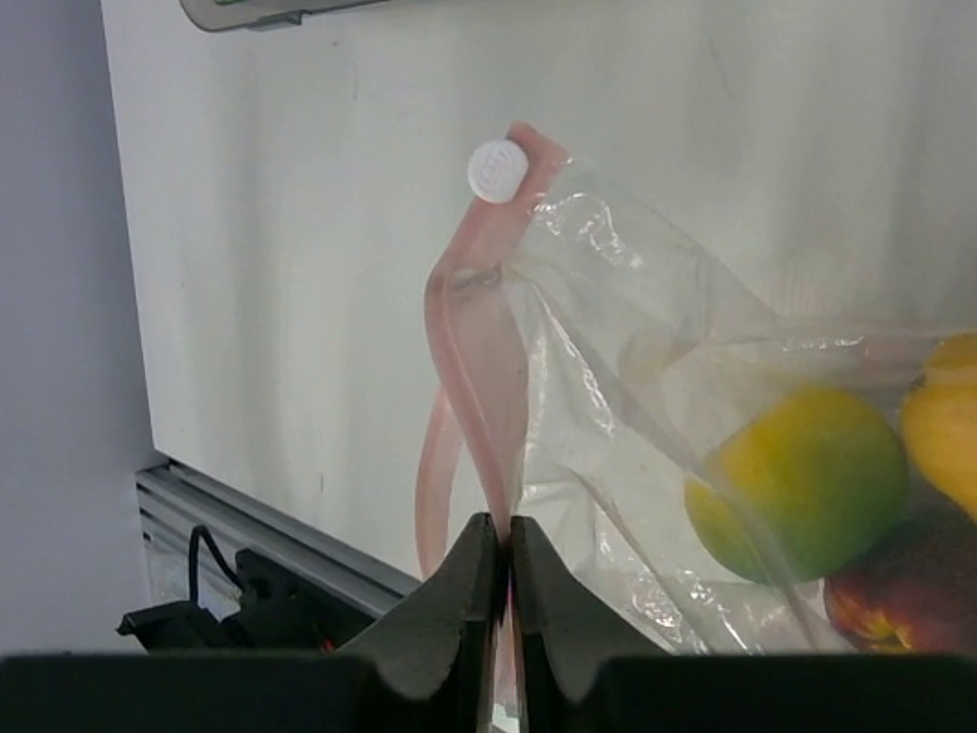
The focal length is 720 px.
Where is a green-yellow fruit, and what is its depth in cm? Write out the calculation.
Pixel: (816, 469)
Edges: (753, 423), (849, 560)
Span in the image = sqrt((849 - 753)**2 + (560 - 423)**2) = 167 px
Actual span ~ 6.3 cm
Distance = focal length * actual span / span in the image = 720 * 6.3 / 167 = 27.2 cm
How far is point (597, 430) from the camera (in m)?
0.342
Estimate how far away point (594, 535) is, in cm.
35.2
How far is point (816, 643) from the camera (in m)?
0.292
